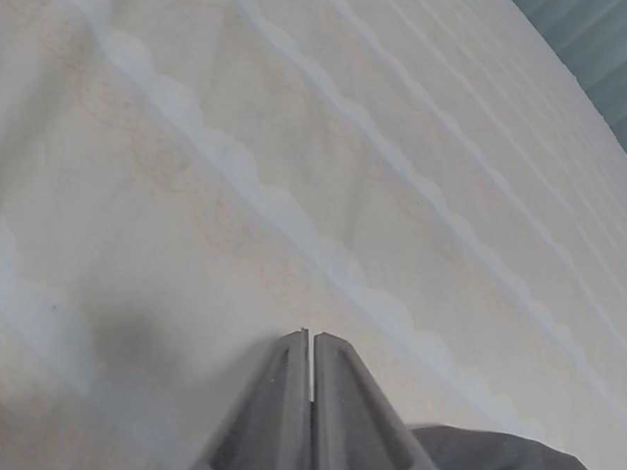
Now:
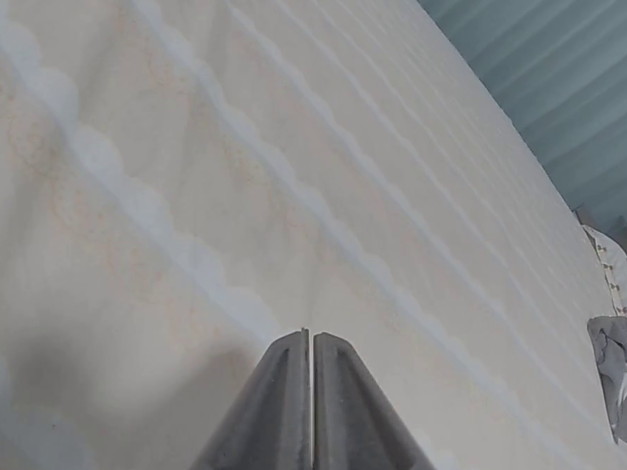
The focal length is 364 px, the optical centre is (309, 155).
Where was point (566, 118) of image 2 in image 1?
out of view
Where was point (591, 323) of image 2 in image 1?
out of view
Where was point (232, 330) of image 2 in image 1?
[262, 229]
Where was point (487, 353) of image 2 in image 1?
[551, 298]
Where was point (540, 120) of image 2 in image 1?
[605, 78]
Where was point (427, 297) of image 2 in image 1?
[485, 228]
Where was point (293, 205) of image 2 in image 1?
[335, 116]
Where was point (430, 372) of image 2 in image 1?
[487, 306]
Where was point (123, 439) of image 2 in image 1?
[129, 330]
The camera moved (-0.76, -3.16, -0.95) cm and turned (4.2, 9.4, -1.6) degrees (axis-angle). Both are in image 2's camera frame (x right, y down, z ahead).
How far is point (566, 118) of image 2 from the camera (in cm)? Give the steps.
In image 1: out of view, so can't triangulate
Depth ~ 139.5 cm
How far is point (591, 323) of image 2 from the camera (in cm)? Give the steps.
In image 1: out of view, so can't triangulate
Depth ~ 52.0 cm
